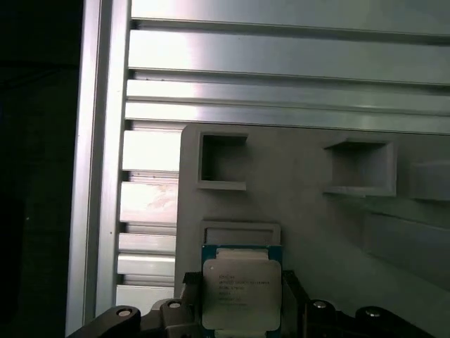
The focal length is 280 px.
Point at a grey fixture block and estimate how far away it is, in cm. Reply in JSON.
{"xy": [363, 162], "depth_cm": 20.2}
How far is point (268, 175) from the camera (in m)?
0.211
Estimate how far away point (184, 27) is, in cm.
22.1
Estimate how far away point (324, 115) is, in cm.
21.9
